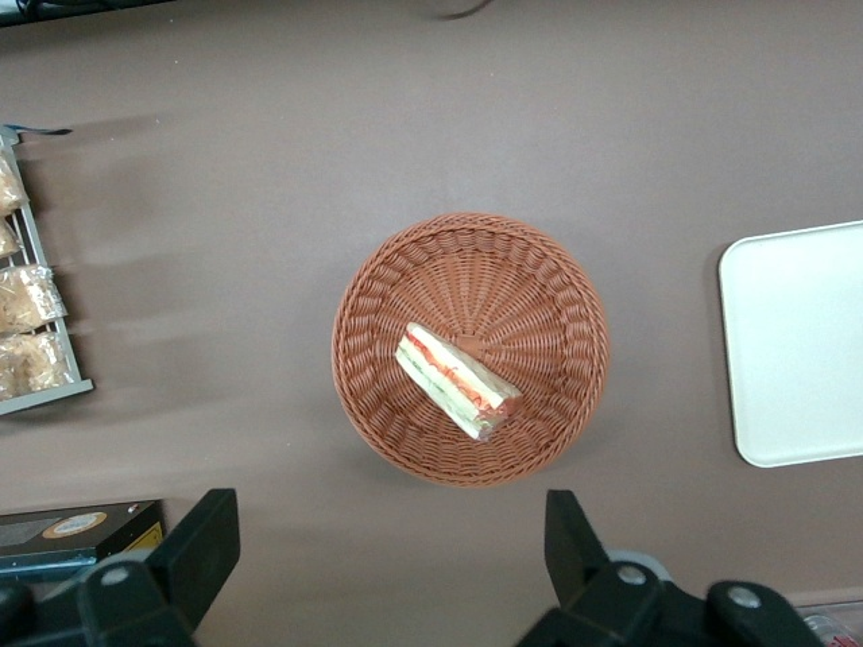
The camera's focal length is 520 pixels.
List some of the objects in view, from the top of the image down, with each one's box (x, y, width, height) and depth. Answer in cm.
1. gray rack: [0, 127, 94, 288], 59.9 cm
2. brown wicker basket: [333, 213, 275, 274], 58.9 cm
3. white tray: [720, 221, 143, 247], 58.6 cm
4. plastic-wrapped bread: [0, 222, 20, 35], 57.9 cm
5. plastic-wrapped bread: [0, 266, 66, 67], 58.3 cm
6. plastic-wrapped bread: [395, 322, 127, 119], 50.9 cm
7. plastic-wrapped bread: [15, 332, 56, 60], 58.9 cm
8. wrapped sandwich: [0, 332, 73, 68], 58.6 cm
9. black box: [0, 500, 165, 82], 53.4 cm

